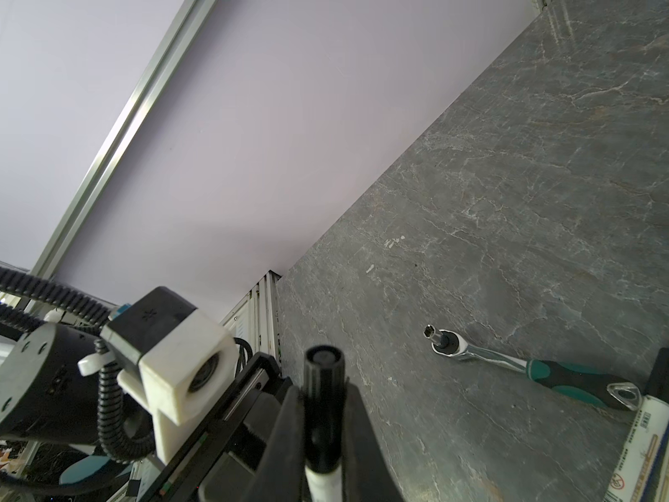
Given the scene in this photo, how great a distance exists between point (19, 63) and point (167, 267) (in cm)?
38.0

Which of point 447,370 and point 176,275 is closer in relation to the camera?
point 447,370

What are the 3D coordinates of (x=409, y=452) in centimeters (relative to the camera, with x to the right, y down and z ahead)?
(7.7, 19.4, 30.2)

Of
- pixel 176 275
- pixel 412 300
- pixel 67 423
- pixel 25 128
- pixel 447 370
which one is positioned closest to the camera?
pixel 67 423

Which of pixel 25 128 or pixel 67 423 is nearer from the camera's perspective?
pixel 67 423

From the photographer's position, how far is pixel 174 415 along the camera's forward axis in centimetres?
11.0

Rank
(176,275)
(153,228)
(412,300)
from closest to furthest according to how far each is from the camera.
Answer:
(412,300) < (153,228) < (176,275)

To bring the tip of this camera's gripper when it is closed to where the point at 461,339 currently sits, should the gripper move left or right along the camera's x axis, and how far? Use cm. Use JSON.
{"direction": "right", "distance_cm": 13.7}

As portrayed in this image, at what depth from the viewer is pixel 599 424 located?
0.224 m

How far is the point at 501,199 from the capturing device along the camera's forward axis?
1.173 ft

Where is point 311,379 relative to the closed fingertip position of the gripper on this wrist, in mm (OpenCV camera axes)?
(-1, -11, -9)

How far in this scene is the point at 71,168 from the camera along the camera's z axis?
0.455 m

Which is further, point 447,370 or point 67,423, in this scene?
point 447,370

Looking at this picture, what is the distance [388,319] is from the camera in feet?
1.289

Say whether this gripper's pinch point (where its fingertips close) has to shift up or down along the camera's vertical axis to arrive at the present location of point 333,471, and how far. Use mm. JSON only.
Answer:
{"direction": "down", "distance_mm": 22}

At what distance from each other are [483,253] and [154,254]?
615mm

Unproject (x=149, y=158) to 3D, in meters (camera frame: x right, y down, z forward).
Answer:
(-0.330, -0.155, 0.479)

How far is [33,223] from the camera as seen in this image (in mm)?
492

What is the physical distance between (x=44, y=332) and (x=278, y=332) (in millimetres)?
415

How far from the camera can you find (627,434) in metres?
0.214

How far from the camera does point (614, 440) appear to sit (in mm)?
217

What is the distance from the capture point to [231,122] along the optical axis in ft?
1.558

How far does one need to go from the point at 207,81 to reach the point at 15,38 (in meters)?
0.246

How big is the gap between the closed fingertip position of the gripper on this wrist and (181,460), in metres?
0.109

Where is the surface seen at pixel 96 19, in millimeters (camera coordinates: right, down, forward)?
(-329, -299, 362)

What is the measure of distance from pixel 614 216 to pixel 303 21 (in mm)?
453

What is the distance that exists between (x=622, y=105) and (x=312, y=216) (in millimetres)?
470
